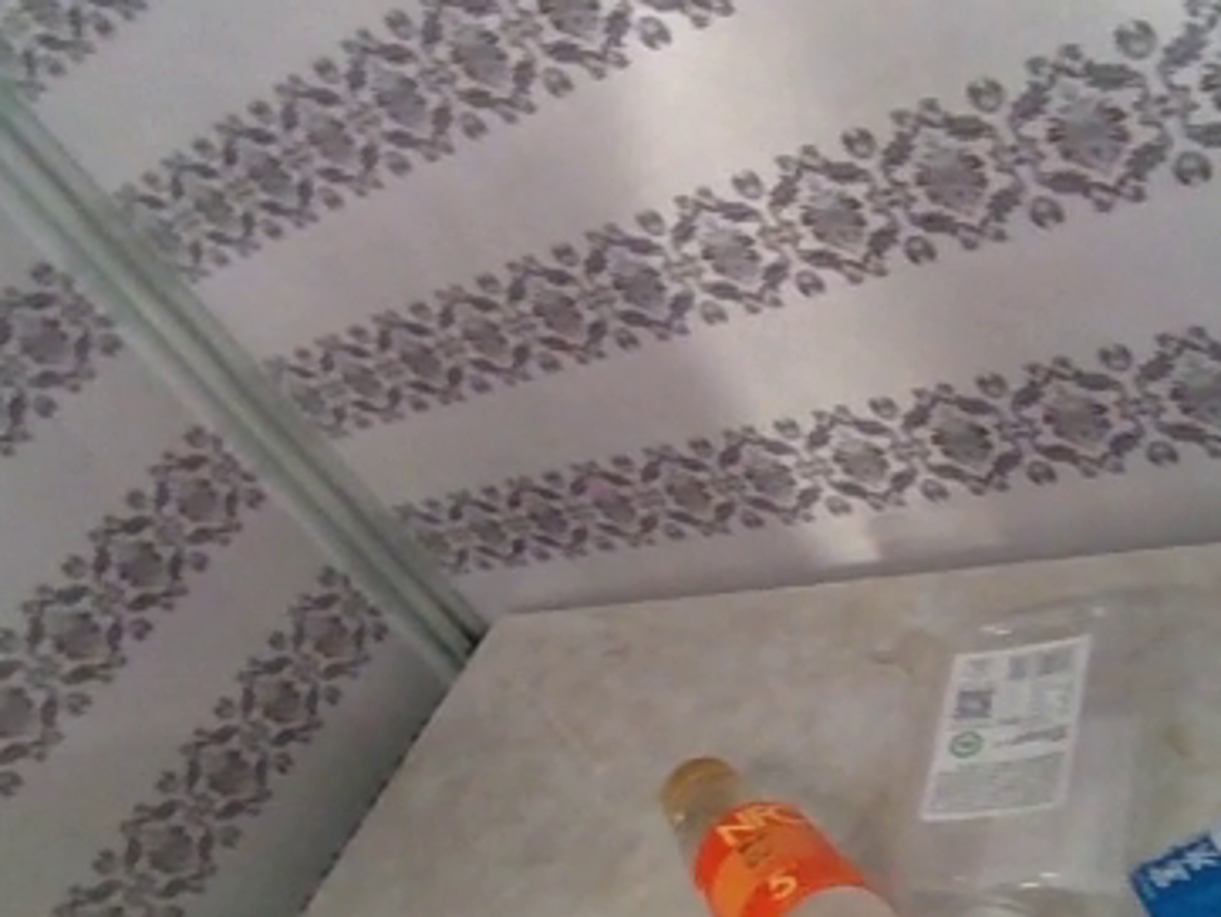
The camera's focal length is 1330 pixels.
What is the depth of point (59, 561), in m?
0.792
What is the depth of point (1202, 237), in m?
0.518
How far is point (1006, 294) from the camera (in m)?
0.577
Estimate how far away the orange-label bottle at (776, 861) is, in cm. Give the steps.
Actual size: about 5.3 cm
Opposite edges: (713, 910), (818, 830)
Apparent size = sqrt((818 - 713)^2 + (910 - 830)^2) = 132 px
Depth = focal length * actual size / apparent size = 1330 * 5.3 / 132 = 53.4 cm
